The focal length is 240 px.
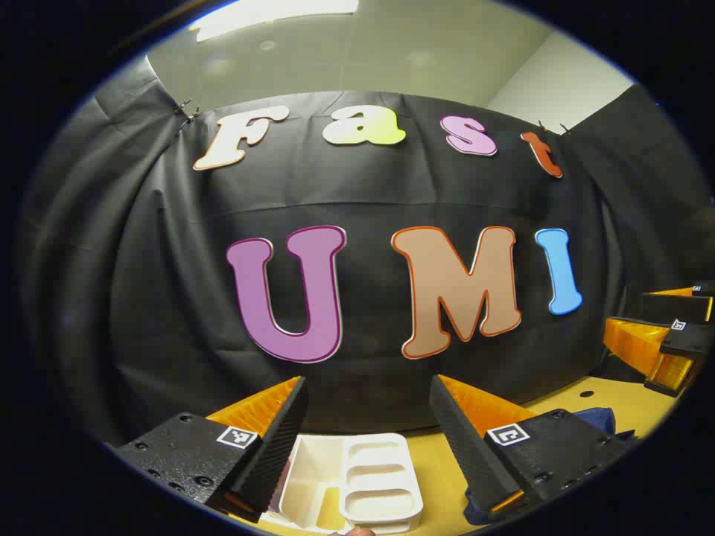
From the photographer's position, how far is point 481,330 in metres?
0.48

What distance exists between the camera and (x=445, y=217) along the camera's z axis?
0.51 metres

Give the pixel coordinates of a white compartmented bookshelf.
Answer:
(354, 484)

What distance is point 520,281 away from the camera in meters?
0.49

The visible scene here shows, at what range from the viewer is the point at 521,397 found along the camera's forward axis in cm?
47.2

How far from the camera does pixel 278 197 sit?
20.54 inches

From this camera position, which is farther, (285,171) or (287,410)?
(285,171)

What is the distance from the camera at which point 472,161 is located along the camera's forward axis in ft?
1.80

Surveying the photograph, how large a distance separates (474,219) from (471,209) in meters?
0.03

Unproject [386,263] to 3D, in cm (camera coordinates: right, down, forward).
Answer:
(6.1, -1.2, 49.5)

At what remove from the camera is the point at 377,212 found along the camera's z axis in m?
0.52

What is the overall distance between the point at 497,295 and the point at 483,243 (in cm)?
14.3

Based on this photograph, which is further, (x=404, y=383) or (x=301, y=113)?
(x=301, y=113)

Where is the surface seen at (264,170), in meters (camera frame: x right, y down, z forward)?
(-0.240, -0.284, 0.536)

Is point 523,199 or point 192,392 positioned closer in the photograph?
point 192,392

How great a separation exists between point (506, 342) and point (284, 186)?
69.4 cm

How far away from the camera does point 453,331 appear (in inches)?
18.85

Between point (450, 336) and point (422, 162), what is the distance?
0.49 meters
